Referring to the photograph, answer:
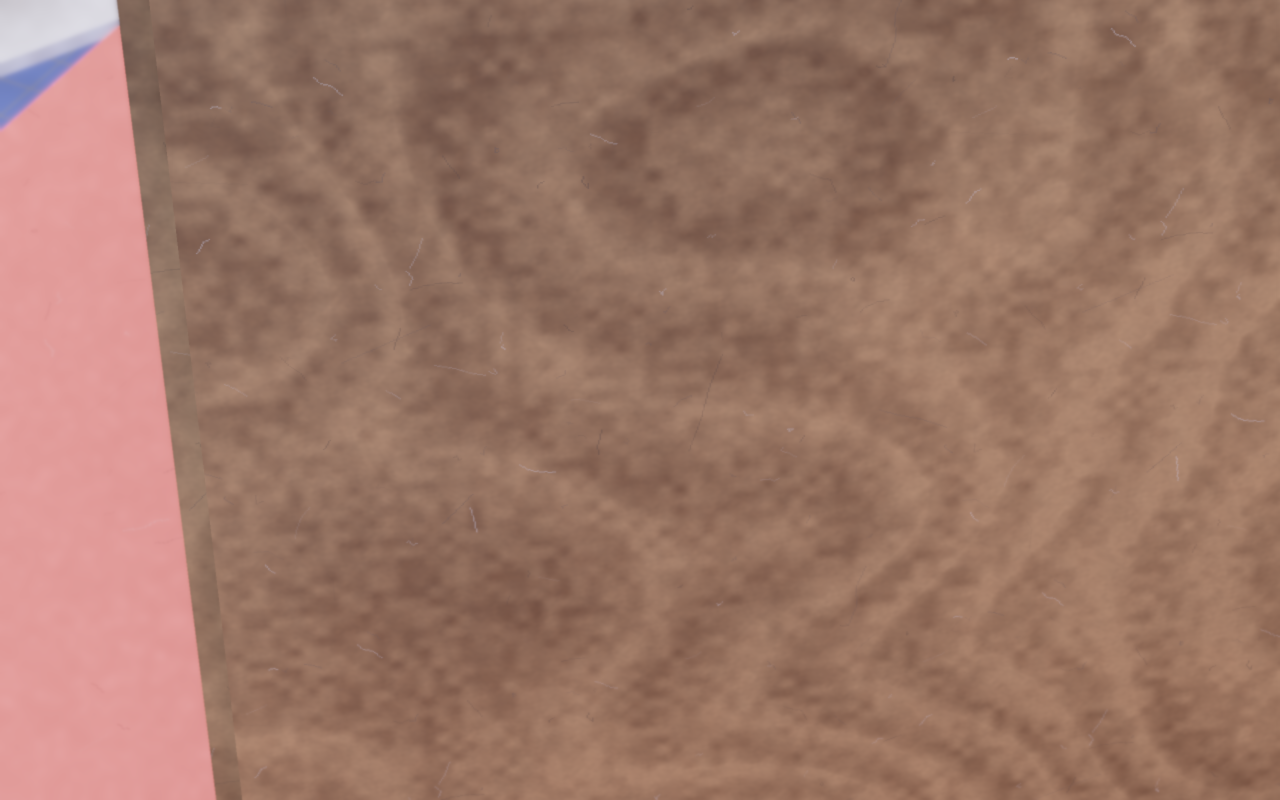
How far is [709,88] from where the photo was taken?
1.050ft

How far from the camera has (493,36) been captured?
313 millimetres

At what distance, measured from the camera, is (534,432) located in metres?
0.348

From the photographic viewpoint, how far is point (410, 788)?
0.383 metres

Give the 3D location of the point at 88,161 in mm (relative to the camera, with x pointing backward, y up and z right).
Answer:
(-611, 45, -104)

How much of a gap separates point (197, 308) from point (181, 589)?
0.200 metres

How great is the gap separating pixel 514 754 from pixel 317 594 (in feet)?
0.118

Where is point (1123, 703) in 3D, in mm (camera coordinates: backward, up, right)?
(-387, -36, 58)

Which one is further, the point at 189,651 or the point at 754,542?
the point at 189,651

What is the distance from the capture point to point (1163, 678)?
0.385 metres

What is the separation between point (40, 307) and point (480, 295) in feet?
0.855

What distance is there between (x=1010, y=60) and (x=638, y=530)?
0.235 ft

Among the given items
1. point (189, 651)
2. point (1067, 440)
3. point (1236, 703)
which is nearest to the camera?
point (1067, 440)

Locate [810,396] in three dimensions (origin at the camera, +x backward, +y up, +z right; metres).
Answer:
(-0.349, 0.000, 0.018)

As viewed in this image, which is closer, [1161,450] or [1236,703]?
[1161,450]

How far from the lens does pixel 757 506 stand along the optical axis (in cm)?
35.9

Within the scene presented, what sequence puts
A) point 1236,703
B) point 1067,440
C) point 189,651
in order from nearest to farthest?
point 1067,440 → point 1236,703 → point 189,651

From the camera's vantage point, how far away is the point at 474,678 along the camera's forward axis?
37.2 centimetres

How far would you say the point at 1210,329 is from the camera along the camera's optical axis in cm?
34.9

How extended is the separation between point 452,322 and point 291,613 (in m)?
0.045

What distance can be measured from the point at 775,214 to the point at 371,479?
5.4 centimetres

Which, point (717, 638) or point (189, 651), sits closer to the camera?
point (717, 638)

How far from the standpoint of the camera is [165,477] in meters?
0.545
